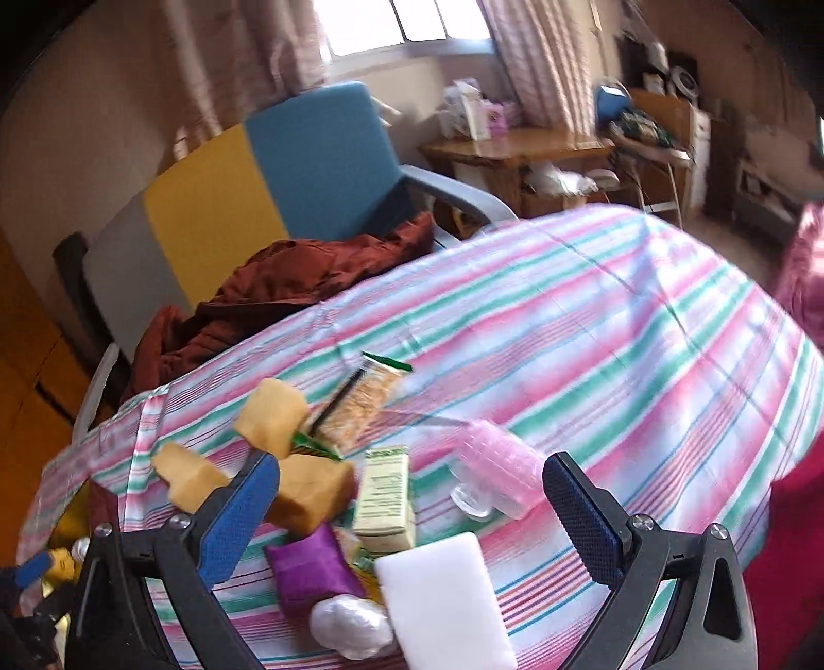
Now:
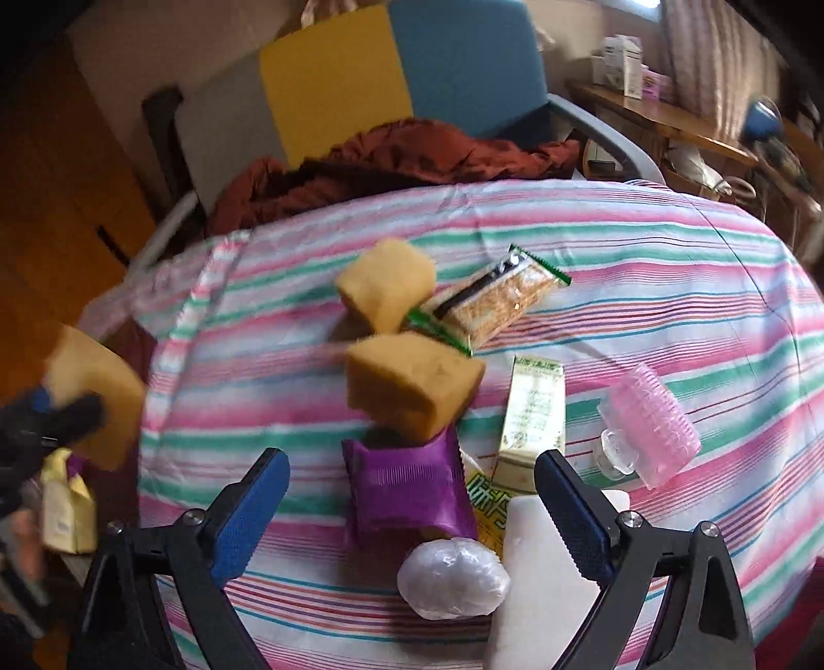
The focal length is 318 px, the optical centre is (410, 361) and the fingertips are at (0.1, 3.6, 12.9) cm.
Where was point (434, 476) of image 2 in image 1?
[320, 556]
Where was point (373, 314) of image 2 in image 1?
[264, 447]
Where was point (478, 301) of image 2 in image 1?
[338, 413]
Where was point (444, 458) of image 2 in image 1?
[326, 542]
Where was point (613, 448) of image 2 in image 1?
[464, 500]
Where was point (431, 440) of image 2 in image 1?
[313, 532]
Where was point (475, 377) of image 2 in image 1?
[342, 477]
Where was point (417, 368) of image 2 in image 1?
[292, 484]
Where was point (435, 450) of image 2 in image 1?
[318, 538]
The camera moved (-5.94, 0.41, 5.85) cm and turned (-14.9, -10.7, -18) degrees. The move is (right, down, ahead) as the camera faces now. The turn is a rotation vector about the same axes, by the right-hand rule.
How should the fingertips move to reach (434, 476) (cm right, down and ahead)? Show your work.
Match in image 1: (320, 556)
Lens distortion: too large to triangulate
Depth by eye ≈ 13.4 cm
Right of the camera ≈ 1.1 cm
Down from the camera ≈ 5.1 cm
Offset = (right, down, depth) - fingertips = (1.1, 5.1, 13.4) - (0.1, 3.6, 12.9) = (1.0, 1.5, 0.5) cm
Would the fingertips close on that exact spot? maybe
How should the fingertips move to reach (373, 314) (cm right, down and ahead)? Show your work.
Match in image 1: (264, 447)
Lens distortion: too large to triangulate
Depth by eye ≈ 21.9 cm
Right of the camera = (x - centre x) × depth / focal length = (373 - 410) × 21.9 / 318 = -2.5 cm
Down from the camera = (y - centre y) × depth / focal length = (314 - 361) × 21.9 / 318 = -3.2 cm
Offset = (right, down, depth) - fingertips = (-2.5, -3.2, 21.9) - (0.1, 3.6, 12.9) = (-2.6, -6.8, 9.0) cm
Would the fingertips close on that exact spot? no
